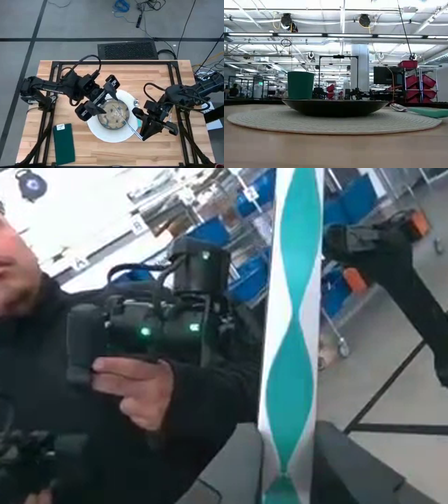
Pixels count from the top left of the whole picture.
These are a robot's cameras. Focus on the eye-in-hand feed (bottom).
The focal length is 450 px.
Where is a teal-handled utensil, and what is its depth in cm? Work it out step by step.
Pixel: (289, 293)
Opposite edges: (266, 319), (317, 322)
Apparent span = sqrt((317 - 266)**2 + (322 - 319)**2) = 51 px
Real span ~ 1.1 cm
Depth = focal length * real span / apparent span = 450 * 1.1 / 51 = 9.7 cm
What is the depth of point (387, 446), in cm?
240.8
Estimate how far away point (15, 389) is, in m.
0.63
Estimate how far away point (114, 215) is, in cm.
349.1
